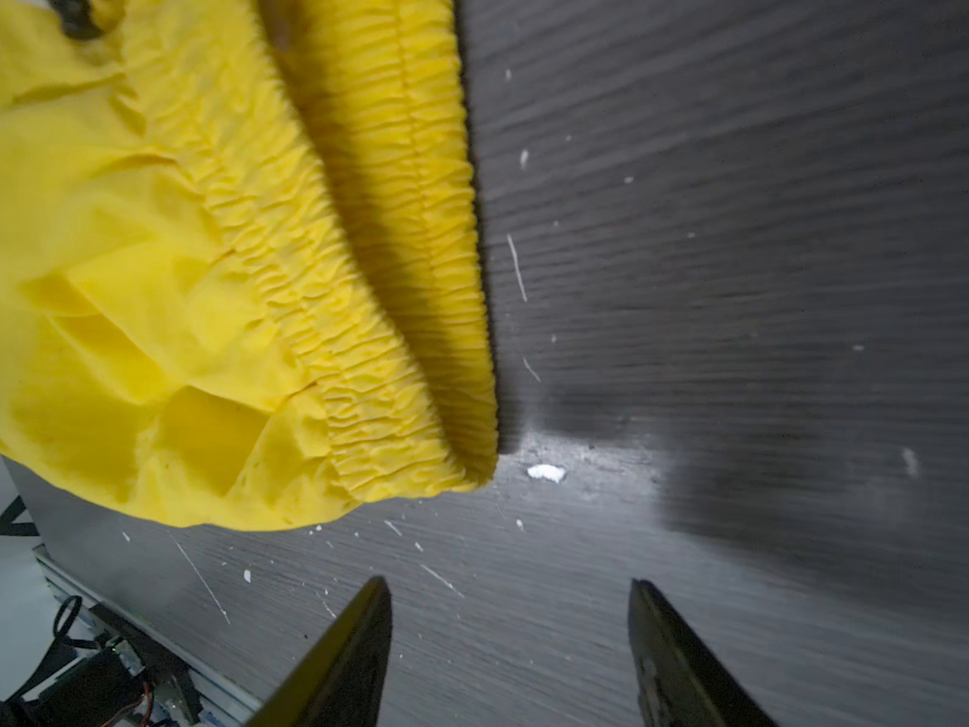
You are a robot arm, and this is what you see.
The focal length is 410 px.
**How far is the waistband seen at (393, 284) in front of your fingers, counting only the direction they point?
1: 1 centimeter
2: 2 centimeters
3: 5 centimeters**
3

**Identify whether the end effector should move up or down in the wrist image to point at the waistband seen at (393, 284).
1: down
2: up**
2

**The waistband seen at (393, 284) left of the gripper?
1: No
2: Yes**
2

